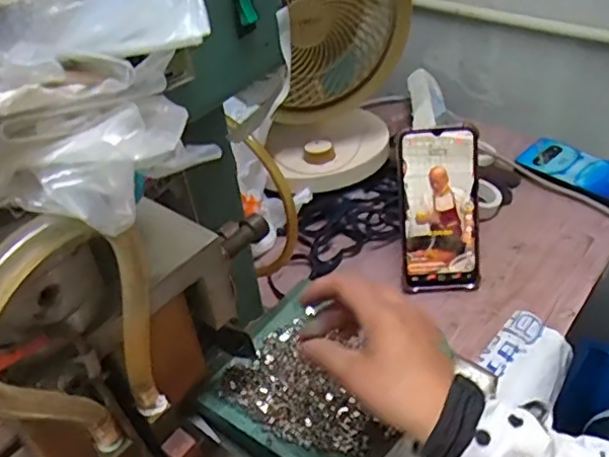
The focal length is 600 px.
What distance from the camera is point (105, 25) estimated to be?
13.2cm

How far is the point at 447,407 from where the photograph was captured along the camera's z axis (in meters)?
0.343

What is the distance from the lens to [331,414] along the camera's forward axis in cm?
44.9

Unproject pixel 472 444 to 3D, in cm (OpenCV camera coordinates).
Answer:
(9.5, 12.1, 33.6)

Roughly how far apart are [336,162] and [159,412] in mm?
528

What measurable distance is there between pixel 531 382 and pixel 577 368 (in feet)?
1.806

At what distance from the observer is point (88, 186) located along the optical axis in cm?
14.1

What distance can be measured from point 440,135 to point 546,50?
0.474m

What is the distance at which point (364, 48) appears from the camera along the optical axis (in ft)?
2.142

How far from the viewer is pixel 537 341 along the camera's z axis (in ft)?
1.841

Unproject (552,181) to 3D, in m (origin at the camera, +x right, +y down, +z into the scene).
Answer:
(0.307, -0.058, 0.732)

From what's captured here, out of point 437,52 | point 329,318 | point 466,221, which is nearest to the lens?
point 329,318

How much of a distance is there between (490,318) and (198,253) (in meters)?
0.440

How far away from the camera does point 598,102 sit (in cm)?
93.3

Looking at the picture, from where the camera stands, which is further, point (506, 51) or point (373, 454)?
point (506, 51)

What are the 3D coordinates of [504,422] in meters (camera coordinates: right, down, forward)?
(0.113, 0.110, 0.338)

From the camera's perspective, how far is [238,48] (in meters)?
0.316

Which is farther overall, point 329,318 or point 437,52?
point 437,52

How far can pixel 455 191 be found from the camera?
1.948 feet

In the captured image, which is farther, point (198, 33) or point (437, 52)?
point (437, 52)

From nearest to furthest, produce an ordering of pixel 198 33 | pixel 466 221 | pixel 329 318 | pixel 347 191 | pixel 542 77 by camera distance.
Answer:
1. pixel 198 33
2. pixel 329 318
3. pixel 466 221
4. pixel 347 191
5. pixel 542 77

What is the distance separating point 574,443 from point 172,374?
0.243 metres

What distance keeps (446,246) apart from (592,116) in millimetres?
504
